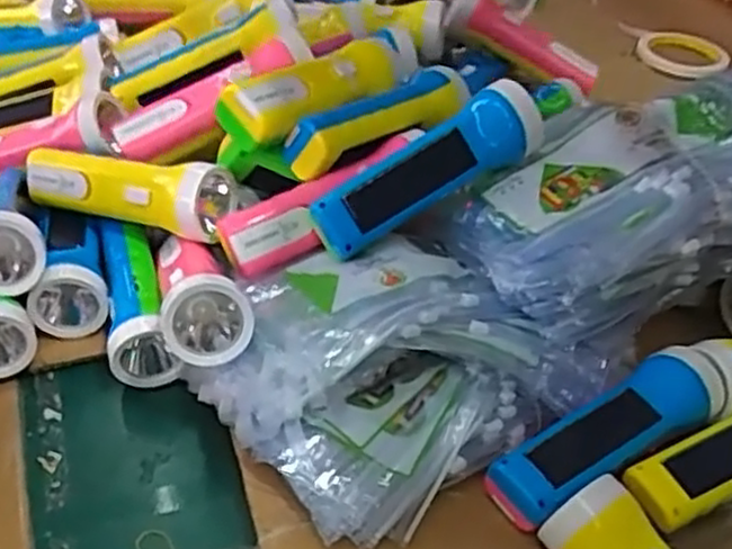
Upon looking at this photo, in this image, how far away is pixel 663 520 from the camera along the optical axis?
1.477 feet

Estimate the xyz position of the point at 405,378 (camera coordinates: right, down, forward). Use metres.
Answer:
(0.024, 0.065, 0.492)

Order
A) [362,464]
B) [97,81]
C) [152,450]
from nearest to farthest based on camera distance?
[362,464]
[152,450]
[97,81]

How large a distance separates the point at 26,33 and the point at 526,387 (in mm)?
586

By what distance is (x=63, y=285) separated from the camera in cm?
55.5

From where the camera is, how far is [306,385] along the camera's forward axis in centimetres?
45.3

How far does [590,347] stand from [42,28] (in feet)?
1.903

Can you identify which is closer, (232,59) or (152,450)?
(152,450)

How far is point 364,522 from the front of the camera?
438 mm

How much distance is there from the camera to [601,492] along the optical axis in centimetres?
42.8

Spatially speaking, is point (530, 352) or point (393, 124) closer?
point (530, 352)

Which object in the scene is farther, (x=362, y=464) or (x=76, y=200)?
(x=76, y=200)

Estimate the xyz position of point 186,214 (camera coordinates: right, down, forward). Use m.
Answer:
(-0.125, -0.040, 0.560)

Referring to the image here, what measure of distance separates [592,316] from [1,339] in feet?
1.264

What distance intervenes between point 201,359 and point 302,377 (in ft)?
0.220

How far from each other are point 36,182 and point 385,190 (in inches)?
10.89

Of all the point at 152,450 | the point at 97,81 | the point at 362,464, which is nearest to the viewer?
the point at 362,464

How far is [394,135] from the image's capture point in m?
0.578

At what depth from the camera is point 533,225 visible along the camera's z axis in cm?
53.3

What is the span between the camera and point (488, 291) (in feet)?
1.684

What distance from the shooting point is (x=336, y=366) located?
455mm

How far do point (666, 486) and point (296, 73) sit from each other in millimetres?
373

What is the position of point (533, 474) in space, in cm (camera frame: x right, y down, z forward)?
(9.6, 11.5, 45.3)
